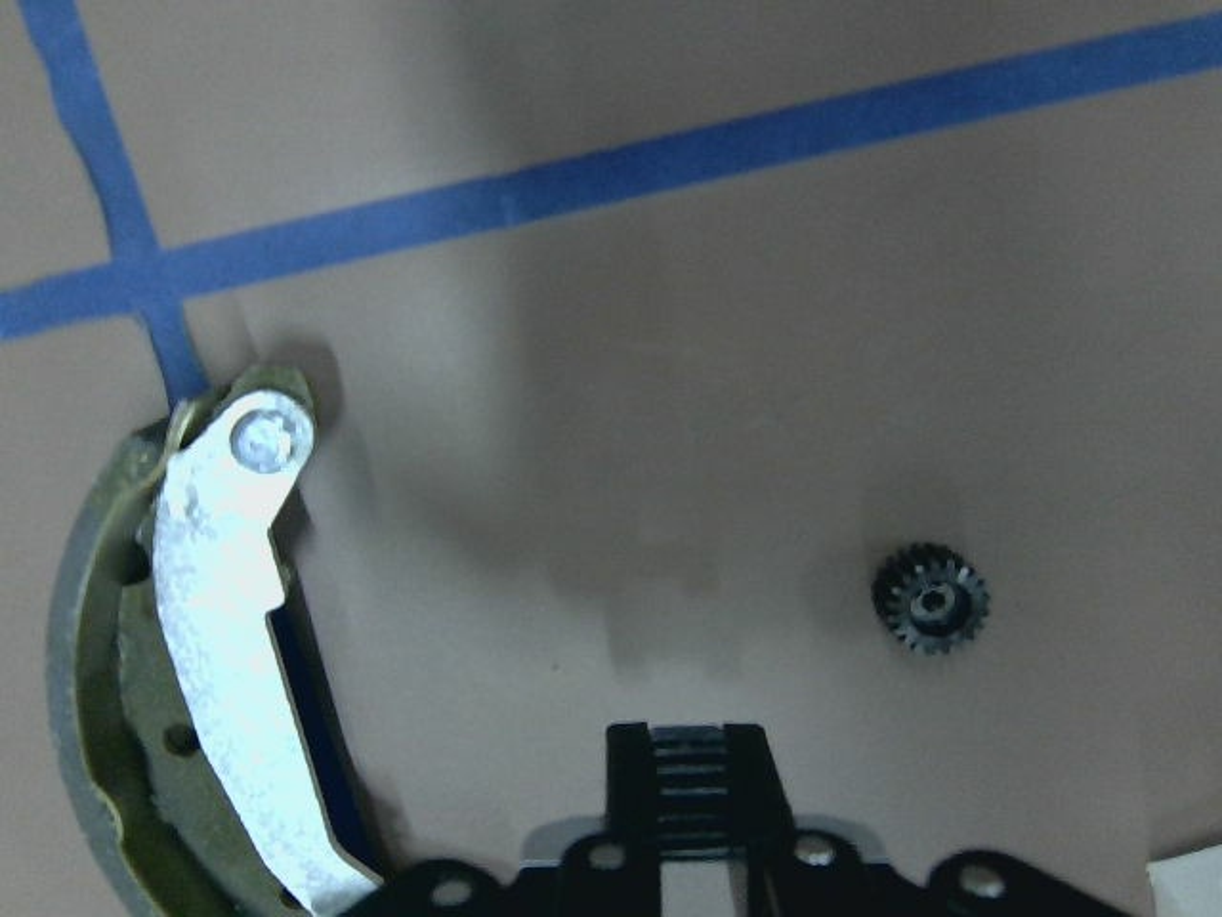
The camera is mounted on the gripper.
[request] From the camera's view, does putting your hand on the left side of the blue tape cross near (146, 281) and pushing move the blue tape cross toward the bearing gear?
[reply] yes
[request] Asked which side of the bearing gear the blue tape cross is on, which answer would be the truth, left or right?
[reply] left
[request] Counting pixel rows from the top of the image, which of the blue tape cross or the bearing gear has the lower row index?
[reply] the blue tape cross
[request] In pixel coordinates with the origin at the top-left and y increasing downward, which has the larger y value: the blue tape cross or the bearing gear?
[reply] the bearing gear
